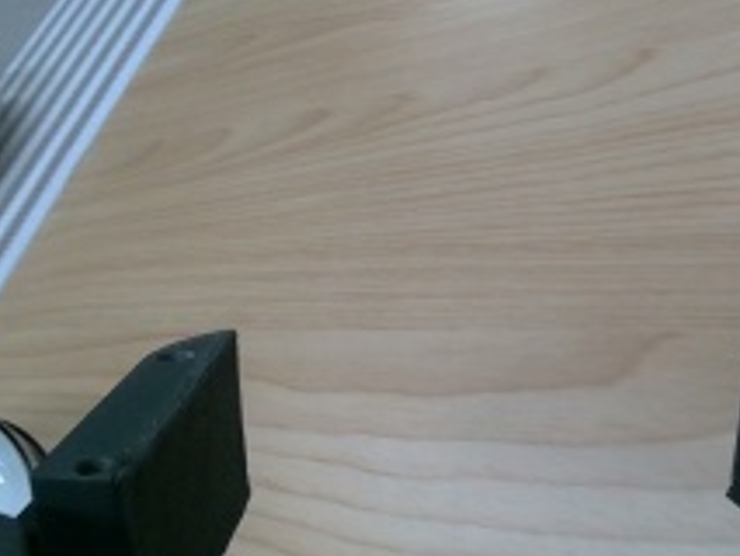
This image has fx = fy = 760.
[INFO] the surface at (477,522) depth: 158mm
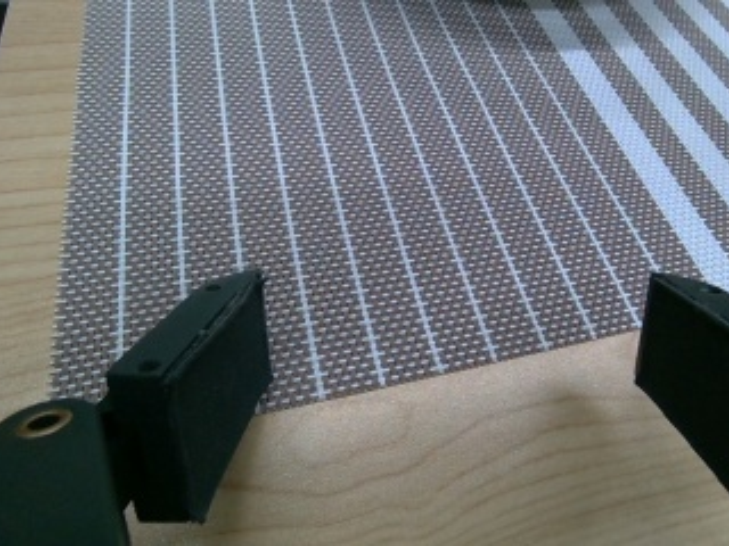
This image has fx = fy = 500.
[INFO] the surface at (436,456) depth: 98mm
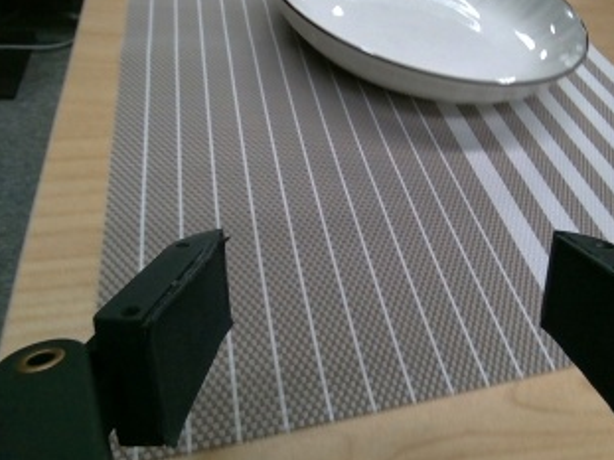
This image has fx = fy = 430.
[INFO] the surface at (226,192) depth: 169mm
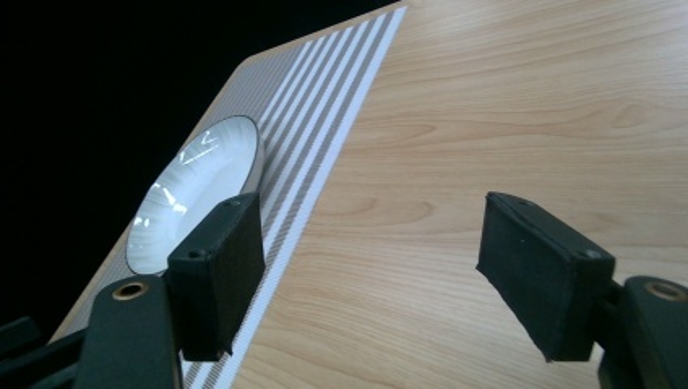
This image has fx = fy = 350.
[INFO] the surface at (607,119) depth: 177mm
